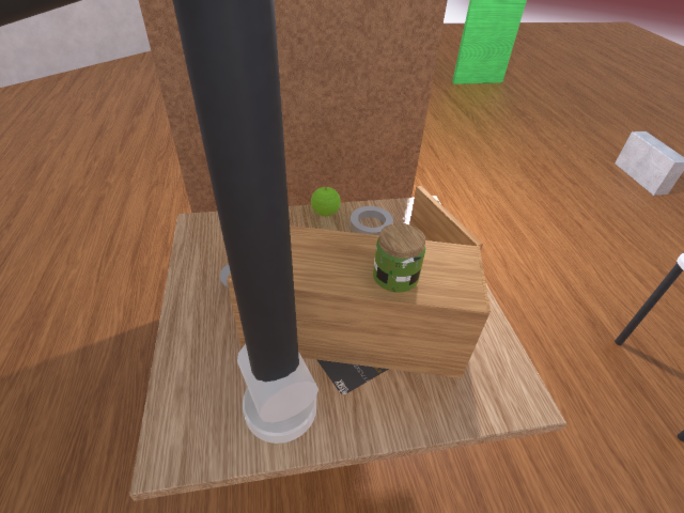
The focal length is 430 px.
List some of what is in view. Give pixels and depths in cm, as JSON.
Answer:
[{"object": "jar", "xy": [399, 258], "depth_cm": 67.0}]

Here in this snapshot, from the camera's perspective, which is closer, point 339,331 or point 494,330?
point 339,331

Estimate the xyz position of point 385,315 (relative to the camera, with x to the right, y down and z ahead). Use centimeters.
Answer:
(7.5, 10.2, 73.6)

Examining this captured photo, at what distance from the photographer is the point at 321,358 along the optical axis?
2.784ft

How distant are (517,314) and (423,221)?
1015 millimetres

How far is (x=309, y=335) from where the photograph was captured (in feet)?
2.626

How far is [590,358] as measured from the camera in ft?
5.325

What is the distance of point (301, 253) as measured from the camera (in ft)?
2.575

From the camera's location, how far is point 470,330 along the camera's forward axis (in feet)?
2.410

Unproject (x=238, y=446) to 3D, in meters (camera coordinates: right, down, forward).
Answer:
(-0.175, 0.322, 0.723)

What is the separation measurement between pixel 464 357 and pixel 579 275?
1458mm

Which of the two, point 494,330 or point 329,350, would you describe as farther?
point 494,330

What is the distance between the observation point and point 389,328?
0.758 m

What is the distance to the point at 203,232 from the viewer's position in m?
1.125

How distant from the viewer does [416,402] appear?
794 millimetres

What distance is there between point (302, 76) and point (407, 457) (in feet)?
3.878

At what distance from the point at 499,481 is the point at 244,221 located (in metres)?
1.253

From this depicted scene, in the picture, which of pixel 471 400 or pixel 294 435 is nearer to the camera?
pixel 294 435
